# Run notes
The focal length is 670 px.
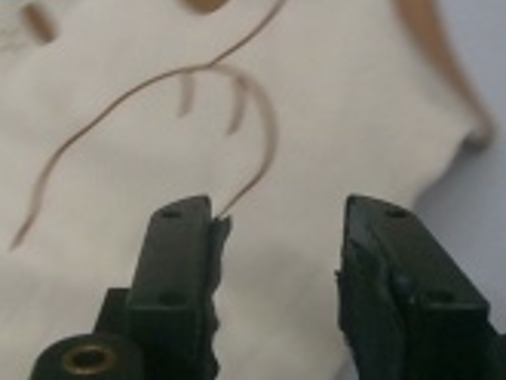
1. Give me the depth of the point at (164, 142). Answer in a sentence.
The point at (164, 142) appears at a camera distance of 16.9 centimeters.
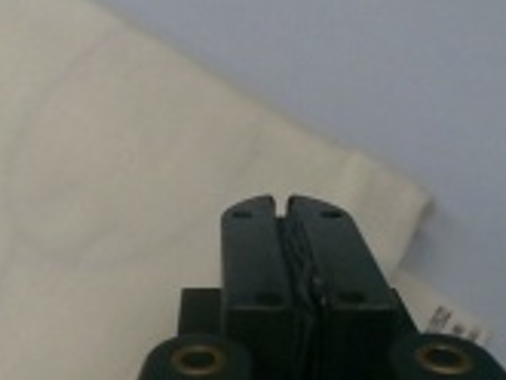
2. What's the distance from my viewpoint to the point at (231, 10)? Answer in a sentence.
The distance between the lens and the point at (231, 10) is 17.2 centimeters.
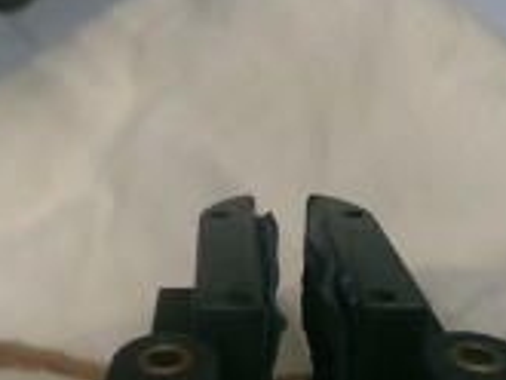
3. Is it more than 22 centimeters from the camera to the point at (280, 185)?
no
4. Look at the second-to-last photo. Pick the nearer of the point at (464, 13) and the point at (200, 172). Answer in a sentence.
Of the point at (464, 13) and the point at (200, 172), nearest the camera position is the point at (200, 172).
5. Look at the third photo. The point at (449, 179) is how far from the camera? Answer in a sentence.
From the look of it, the point at (449, 179) is 14.5 centimeters from the camera.
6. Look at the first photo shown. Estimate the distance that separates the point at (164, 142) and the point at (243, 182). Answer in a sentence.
The point at (164, 142) and the point at (243, 182) are 2.4 centimeters apart.
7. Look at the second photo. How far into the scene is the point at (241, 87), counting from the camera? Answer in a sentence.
The estimated depth of the point at (241, 87) from the camera is 16.1 centimeters.
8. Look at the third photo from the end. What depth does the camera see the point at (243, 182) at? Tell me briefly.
The depth of the point at (243, 182) is 16.1 centimeters.
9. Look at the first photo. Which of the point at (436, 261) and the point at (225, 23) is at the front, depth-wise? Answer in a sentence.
Weighing the point at (436, 261) against the point at (225, 23) for camera distance, the nearer is the point at (436, 261).
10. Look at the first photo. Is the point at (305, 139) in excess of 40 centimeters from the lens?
no
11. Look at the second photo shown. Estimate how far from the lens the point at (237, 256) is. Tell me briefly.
The point at (237, 256) sits 9.1 centimeters from the camera.
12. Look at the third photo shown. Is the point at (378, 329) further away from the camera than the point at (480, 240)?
no
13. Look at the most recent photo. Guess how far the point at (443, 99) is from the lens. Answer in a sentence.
The point at (443, 99) has a depth from the camera of 16.3 centimeters.
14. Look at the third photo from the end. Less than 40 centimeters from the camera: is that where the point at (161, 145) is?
yes
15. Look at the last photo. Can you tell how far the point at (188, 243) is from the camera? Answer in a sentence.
The image puts the point at (188, 243) at a depth of 14.0 centimeters.
